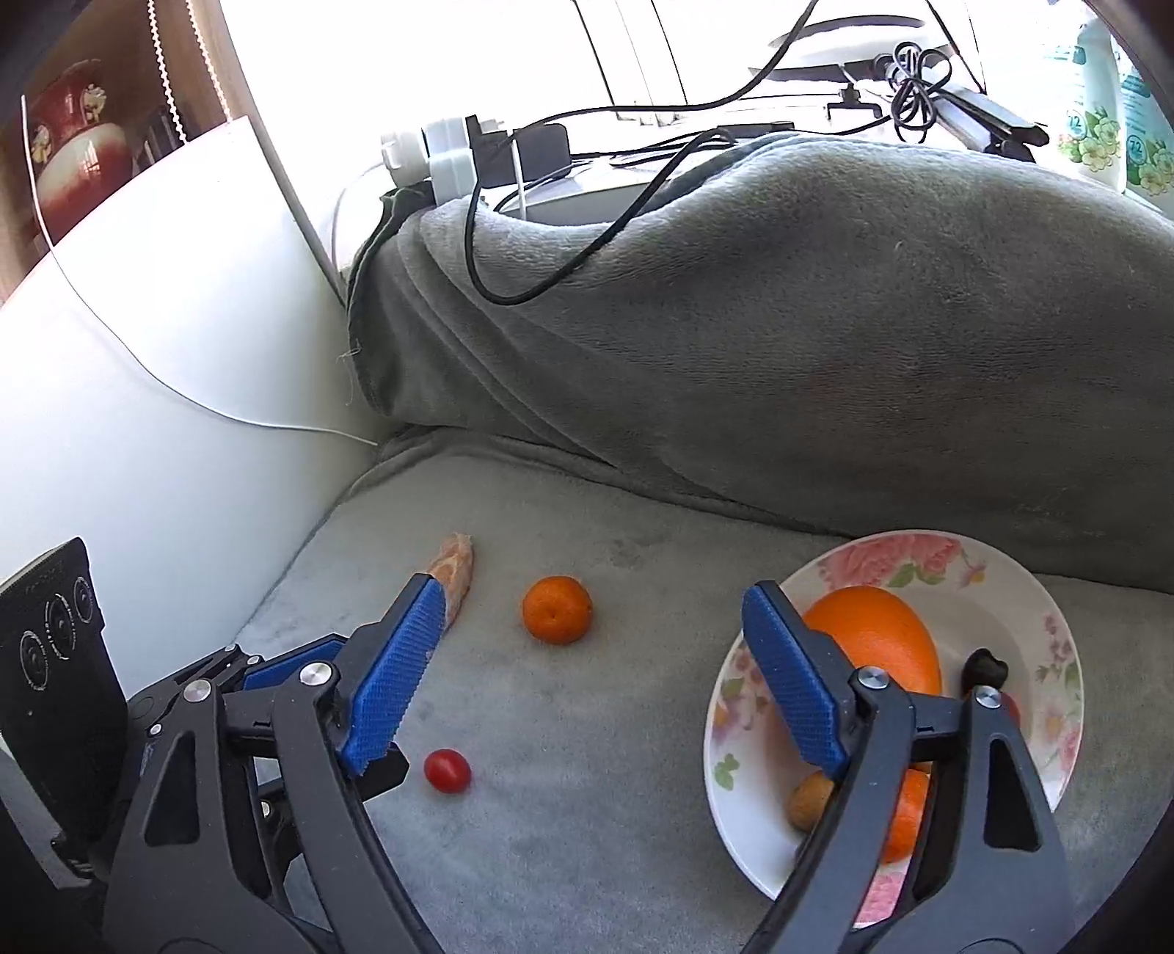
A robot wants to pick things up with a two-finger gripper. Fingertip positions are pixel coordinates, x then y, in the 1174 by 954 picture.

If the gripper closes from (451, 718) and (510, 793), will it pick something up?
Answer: No

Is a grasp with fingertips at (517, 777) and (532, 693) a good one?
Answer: No

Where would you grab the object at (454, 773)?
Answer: [[445, 812], [466, 734]]

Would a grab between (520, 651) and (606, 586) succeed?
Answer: Yes

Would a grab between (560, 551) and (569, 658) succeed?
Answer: No

